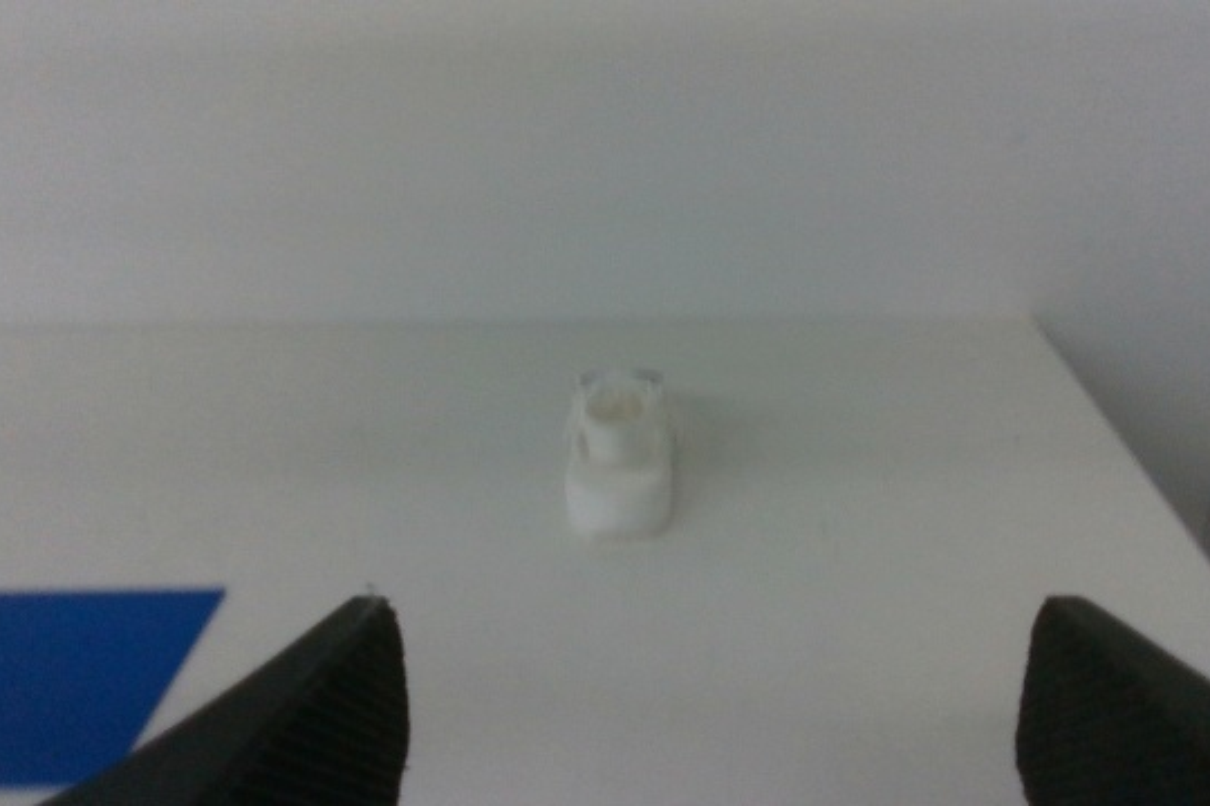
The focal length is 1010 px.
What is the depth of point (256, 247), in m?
0.62
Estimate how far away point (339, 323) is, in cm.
64.9
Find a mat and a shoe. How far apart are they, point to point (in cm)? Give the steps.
Mat: pixel (57, 675), depth ~ 36.8 cm
Shoe: pixel (619, 462), depth ~ 43.7 cm
Gap in the image plane ~ 21.4 cm
Depth gap = 43.7 - 36.8 = 6.9 cm
Distance = sqrt(gap in the image plane**2 + depth gap**2) = sqrt(21.4**2 + 6.9**2) = 22.5 cm
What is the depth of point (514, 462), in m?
0.50
